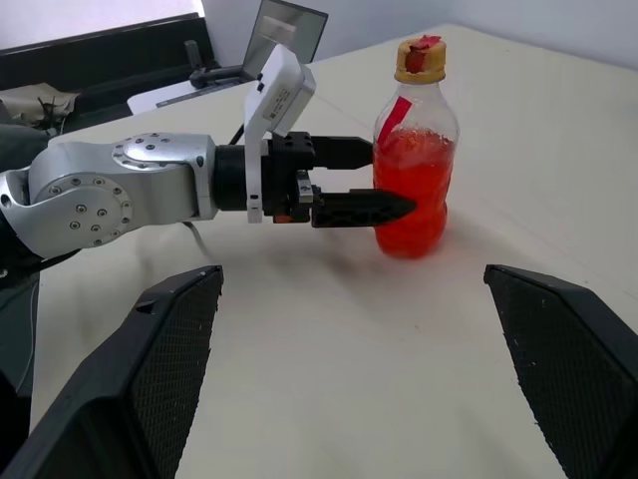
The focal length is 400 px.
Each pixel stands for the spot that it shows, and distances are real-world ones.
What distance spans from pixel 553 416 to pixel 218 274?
8.1 cm

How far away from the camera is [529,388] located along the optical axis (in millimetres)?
83

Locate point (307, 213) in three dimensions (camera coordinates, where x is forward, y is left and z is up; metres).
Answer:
(0.284, 0.003, 0.018)

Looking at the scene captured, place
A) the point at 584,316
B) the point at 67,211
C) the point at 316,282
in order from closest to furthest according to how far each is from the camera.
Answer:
the point at 584,316
the point at 67,211
the point at 316,282

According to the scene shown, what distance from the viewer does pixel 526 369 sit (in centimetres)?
8.5

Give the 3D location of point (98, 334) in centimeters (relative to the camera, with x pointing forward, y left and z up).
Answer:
(31.8, 17.5, -7.9)

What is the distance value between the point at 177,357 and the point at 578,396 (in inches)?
2.86

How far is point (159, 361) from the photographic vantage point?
0.07 meters

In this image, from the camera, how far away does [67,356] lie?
306 mm

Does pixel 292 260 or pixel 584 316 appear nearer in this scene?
pixel 584 316

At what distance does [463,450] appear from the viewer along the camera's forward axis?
0.22 m

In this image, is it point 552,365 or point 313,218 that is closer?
point 552,365

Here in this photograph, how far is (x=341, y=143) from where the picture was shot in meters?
0.32

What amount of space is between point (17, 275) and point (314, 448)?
8.73 inches

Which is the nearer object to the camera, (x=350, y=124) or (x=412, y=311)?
(x=412, y=311)

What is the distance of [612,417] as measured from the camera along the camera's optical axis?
0.199 ft

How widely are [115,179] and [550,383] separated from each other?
9.73 inches

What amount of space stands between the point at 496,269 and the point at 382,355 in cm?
18.7

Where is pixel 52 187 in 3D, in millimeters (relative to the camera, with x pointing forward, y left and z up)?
(233, 155, 31)

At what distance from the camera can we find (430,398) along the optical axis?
247 millimetres

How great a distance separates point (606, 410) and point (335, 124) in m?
0.53

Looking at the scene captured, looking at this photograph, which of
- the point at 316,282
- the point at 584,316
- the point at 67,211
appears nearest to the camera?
the point at 584,316

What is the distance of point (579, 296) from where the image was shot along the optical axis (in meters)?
0.07
